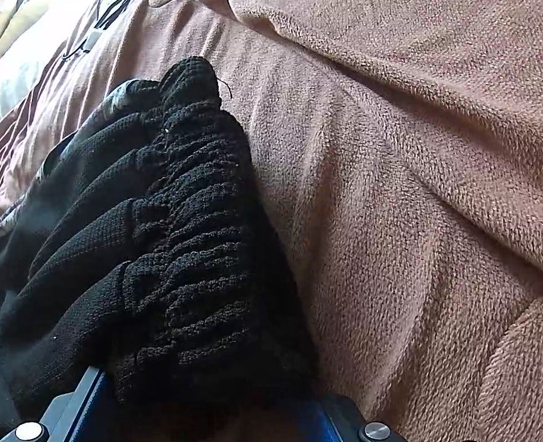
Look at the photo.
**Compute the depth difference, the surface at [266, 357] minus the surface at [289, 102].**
-6 cm.

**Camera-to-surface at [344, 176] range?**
13 cm.

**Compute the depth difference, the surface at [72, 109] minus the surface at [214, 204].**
18 cm.

